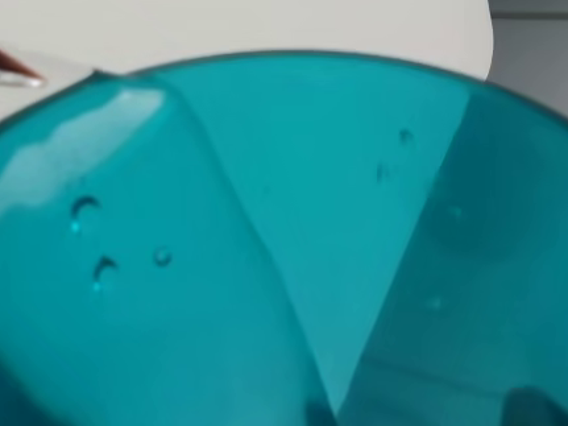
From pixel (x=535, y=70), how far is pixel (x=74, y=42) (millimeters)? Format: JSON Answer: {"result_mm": 522}
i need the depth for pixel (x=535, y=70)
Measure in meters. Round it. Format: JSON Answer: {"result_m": 0.70}
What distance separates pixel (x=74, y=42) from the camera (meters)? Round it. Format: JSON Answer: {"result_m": 0.27}
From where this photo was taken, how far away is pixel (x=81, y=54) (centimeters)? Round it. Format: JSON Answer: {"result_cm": 27}
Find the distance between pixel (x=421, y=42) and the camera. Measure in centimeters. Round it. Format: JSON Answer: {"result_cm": 48}
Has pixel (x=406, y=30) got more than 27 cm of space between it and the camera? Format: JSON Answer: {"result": true}
